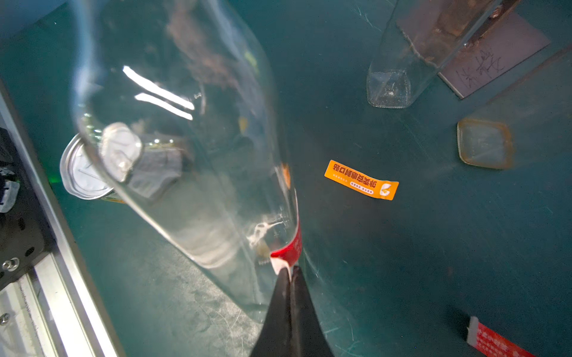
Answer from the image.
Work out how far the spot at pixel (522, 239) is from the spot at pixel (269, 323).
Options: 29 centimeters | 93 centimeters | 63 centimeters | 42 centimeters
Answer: 29 centimeters
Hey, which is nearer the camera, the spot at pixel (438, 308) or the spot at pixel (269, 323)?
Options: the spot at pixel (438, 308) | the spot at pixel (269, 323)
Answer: the spot at pixel (269, 323)
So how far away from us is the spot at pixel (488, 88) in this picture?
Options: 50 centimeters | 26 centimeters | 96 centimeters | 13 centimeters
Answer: 26 centimeters
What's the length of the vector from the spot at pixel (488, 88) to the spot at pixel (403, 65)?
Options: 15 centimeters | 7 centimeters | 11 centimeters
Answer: 15 centimeters
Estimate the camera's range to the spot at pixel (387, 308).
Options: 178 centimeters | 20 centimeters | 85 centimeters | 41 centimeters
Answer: 20 centimeters
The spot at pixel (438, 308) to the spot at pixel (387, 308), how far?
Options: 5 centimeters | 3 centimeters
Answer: 5 centimeters
